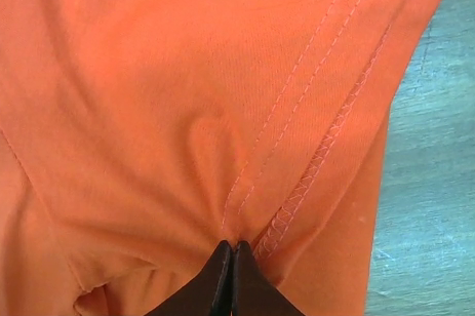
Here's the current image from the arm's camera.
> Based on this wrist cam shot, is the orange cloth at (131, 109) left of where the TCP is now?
Yes
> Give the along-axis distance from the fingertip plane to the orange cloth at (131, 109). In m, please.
I'd say 0.039 m.
